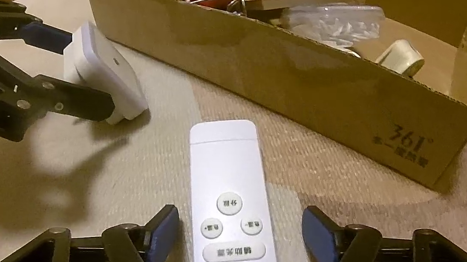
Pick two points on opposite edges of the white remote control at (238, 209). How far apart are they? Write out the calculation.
Physical span ≈ 3.7 cm
Edges: (191, 212), (268, 208)
Apparent span = √((268 - 191)² + (212 - 208)²) = 77 px
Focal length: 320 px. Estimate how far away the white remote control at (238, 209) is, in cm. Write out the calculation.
Depth = focal length · physical span / apparent span = 320 · 3.7 / 77 = 15.4 cm
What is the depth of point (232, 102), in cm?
22.4
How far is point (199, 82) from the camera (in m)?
0.24
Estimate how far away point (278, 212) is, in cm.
16.8
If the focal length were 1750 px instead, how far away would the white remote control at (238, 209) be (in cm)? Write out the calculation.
Depth = focal length · physical span / apparent span = 1750 · 3.7 / 77 = 84.1 cm
